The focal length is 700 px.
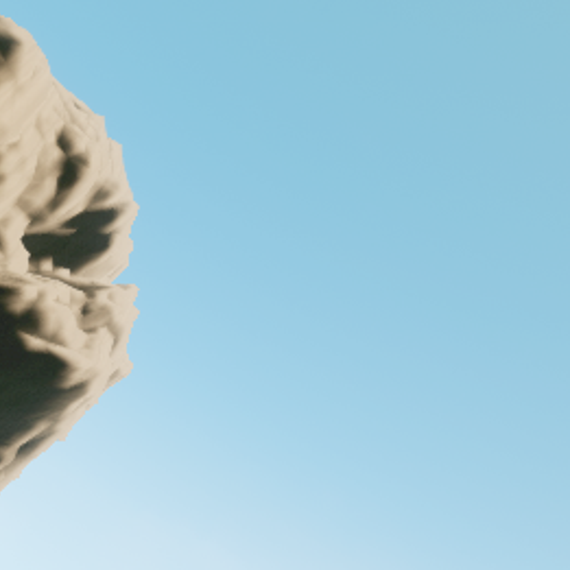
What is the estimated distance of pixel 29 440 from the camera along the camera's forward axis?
36697 mm

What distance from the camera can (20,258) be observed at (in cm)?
3218

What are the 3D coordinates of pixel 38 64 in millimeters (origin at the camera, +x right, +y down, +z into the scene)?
(-11459, -9872, 28713)

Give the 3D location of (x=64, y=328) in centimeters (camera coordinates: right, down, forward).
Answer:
(-1109, 205, 3237)

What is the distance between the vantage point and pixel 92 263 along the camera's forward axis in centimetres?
3869

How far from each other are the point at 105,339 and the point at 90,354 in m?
1.91

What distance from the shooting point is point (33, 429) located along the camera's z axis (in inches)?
1404

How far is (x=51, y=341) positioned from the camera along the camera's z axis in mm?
31751

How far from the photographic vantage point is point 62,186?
33.0 metres

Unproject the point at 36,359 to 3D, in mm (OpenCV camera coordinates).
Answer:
(-11981, 3389, 31106)

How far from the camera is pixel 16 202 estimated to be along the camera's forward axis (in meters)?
30.8

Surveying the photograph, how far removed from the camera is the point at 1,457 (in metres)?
35.7

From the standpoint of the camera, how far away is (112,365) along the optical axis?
128ft
